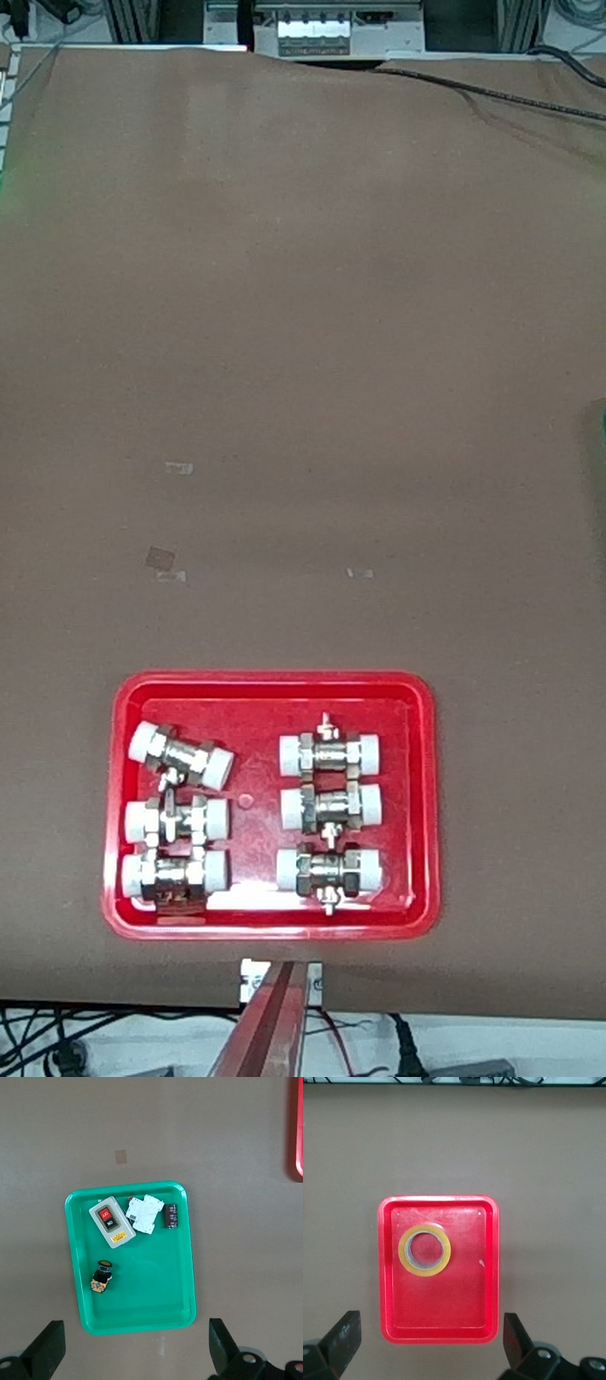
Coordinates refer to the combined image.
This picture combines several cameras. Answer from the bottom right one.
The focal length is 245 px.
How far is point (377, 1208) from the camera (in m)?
0.563
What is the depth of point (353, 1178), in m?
0.560
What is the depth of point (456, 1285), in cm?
56.8
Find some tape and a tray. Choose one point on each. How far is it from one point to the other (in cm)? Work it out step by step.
Tape: pixel (424, 1249), depth ≈ 56.5 cm
Tray: pixel (436, 1310), depth ≈ 57.2 cm
Offset across the image ≈ 14.7 cm
Depth offset = 57.2 − 56.5 = 0.7 cm
Total distance = √(offset across the image² + depth offset²) = √(14.7² + 0.7²) = 14.7 cm
